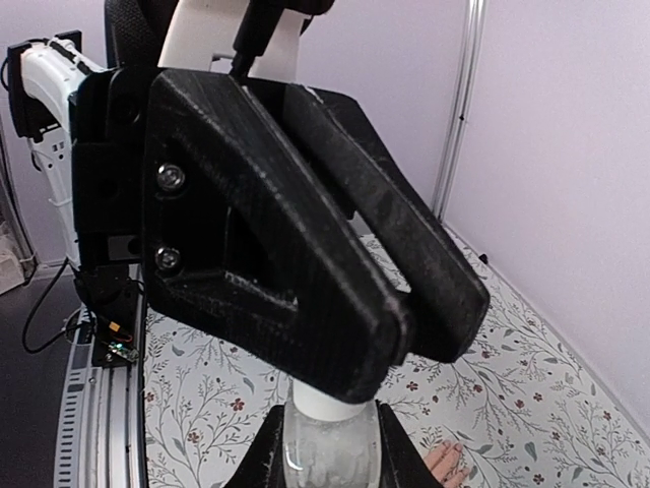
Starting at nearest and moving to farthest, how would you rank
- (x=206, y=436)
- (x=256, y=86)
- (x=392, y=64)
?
1. (x=256, y=86)
2. (x=206, y=436)
3. (x=392, y=64)

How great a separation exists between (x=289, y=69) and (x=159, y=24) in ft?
0.233

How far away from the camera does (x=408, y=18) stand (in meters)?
0.608

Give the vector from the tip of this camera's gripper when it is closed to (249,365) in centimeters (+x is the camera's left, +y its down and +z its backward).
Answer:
(11.5, 12.9, -38.7)

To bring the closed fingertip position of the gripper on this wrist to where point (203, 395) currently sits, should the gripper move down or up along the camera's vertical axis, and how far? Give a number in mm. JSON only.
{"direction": "down", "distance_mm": 160}

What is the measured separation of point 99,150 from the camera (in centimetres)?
7.7

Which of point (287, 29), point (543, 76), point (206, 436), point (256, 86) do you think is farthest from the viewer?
point (543, 76)

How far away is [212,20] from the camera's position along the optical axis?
93 millimetres

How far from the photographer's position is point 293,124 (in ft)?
0.291

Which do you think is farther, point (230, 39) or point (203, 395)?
point (203, 395)

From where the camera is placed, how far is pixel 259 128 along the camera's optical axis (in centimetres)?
6.2

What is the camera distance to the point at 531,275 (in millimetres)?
638

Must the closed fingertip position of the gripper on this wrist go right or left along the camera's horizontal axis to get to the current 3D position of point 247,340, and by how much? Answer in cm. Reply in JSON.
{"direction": "left", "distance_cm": 1.7}

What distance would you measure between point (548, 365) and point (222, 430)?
1.740 ft

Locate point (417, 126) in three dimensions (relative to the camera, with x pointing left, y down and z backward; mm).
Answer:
(-214, -270, -761)

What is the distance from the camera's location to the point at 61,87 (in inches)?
8.83

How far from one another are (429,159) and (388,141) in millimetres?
133

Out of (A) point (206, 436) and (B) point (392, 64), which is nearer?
(A) point (206, 436)

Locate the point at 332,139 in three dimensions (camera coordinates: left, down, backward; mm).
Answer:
(-1, -23, -76)

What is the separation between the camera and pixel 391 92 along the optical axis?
69.2 centimetres

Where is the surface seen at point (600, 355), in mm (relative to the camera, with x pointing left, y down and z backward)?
(-504, 208, -474)

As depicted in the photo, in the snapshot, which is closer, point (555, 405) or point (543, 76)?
point (555, 405)

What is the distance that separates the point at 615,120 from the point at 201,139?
63.8 centimetres

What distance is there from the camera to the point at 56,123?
0.308 metres

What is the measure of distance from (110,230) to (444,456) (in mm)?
429

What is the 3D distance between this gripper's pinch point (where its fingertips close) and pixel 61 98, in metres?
0.327

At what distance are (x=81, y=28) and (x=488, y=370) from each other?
89.2cm
